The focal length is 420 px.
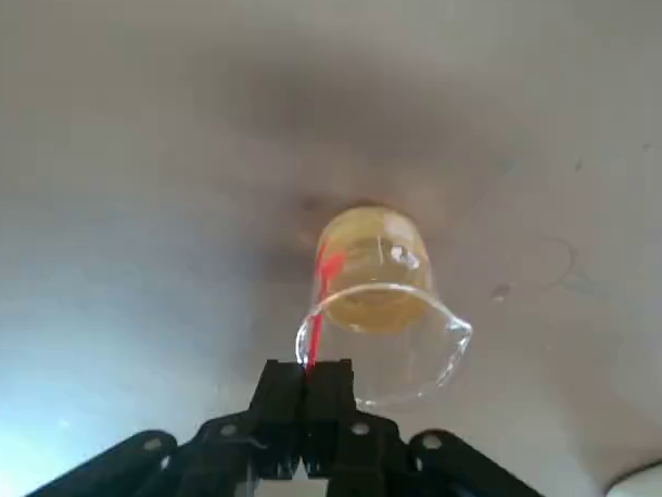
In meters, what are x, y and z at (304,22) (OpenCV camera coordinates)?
(-0.014, -0.116, 0.214)

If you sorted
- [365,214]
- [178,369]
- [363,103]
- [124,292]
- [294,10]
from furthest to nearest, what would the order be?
[178,369]
[124,292]
[365,214]
[363,103]
[294,10]

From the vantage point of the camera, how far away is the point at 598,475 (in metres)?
0.407

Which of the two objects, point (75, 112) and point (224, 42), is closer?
point (224, 42)

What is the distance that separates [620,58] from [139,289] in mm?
330

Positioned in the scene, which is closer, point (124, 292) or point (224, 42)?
point (224, 42)

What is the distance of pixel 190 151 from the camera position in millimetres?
251

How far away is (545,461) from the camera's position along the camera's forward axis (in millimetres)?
397

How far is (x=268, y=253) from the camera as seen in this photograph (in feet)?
0.937

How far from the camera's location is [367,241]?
0.740 ft

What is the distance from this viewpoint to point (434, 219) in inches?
10.60

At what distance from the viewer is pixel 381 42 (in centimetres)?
21.8

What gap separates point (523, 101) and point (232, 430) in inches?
8.74

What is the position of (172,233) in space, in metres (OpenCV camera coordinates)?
(-0.106, -0.010, 0.280)

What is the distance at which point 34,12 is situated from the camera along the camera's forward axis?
21.6cm

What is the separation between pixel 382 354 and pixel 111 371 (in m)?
0.241

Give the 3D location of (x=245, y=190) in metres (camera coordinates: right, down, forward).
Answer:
(-0.053, -0.036, 0.262)

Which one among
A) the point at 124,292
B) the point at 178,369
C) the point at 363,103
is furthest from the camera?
the point at 178,369

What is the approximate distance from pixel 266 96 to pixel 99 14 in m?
0.092

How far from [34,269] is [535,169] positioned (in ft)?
1.128

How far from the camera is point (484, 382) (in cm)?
34.3

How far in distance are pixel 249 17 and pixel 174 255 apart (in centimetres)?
15.8

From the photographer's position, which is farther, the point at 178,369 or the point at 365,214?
the point at 178,369
